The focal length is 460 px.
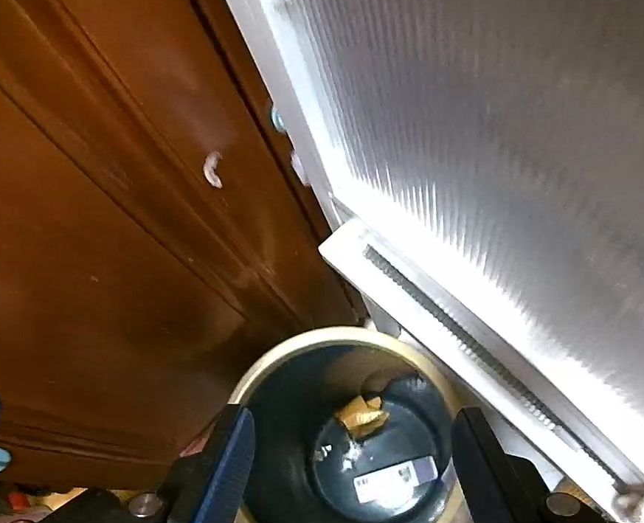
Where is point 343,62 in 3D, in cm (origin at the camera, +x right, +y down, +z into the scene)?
(0.7, -7.1, 15.1)

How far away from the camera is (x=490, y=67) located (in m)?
0.095

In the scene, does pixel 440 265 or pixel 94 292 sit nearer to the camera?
pixel 440 265

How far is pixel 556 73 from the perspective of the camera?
7.8 cm

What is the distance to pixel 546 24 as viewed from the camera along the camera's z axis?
71 mm

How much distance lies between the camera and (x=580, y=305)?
0.123 m

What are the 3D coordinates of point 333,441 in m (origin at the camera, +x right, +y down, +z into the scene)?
(0.013, 0.221, 0.529)

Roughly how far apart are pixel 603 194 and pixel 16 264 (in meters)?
0.266

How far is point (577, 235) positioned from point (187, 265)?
10.36 inches

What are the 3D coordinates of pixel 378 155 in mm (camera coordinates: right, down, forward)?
(23, -44, 182)

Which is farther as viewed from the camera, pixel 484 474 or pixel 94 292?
pixel 94 292

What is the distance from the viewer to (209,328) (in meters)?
0.382

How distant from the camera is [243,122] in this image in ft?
0.850

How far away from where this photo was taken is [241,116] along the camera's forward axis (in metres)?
0.255

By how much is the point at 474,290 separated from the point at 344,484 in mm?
428

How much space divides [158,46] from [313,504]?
479 millimetres

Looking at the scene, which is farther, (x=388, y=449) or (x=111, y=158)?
(x=388, y=449)

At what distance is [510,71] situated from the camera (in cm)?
9.0

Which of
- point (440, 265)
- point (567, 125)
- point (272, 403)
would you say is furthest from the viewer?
point (272, 403)

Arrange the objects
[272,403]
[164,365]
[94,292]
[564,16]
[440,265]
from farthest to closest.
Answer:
[272,403], [164,365], [94,292], [440,265], [564,16]

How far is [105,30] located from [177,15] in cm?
3.5

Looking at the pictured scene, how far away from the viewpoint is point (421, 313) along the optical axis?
0.695 ft

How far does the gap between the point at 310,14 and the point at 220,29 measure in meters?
0.084
